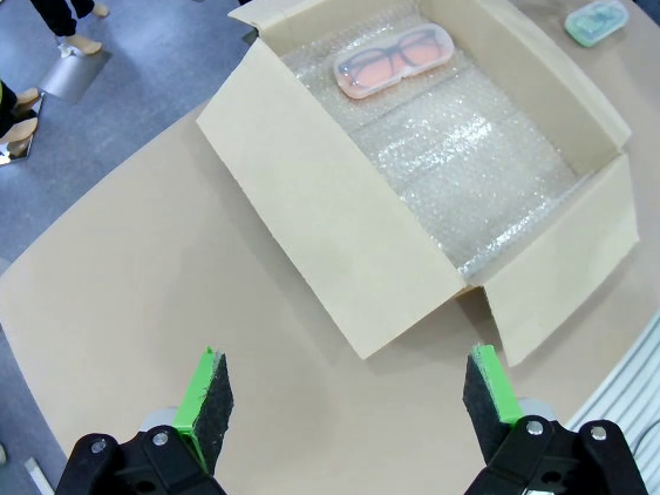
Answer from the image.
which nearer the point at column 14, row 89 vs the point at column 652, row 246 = point at column 652, row 246
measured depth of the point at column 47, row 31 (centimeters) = 169.8
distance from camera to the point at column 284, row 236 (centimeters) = 43.4
